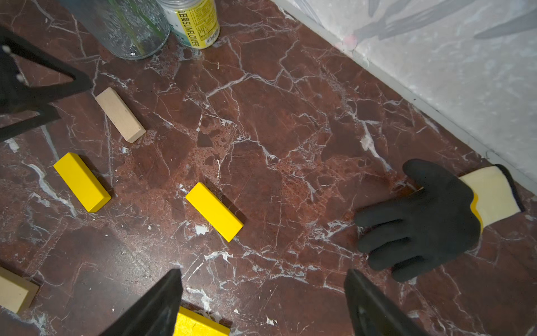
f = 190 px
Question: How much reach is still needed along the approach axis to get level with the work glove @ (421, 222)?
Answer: 14.6 cm.

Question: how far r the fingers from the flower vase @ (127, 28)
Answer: 36.5 cm.

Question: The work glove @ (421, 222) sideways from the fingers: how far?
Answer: Right: 22.3 cm.

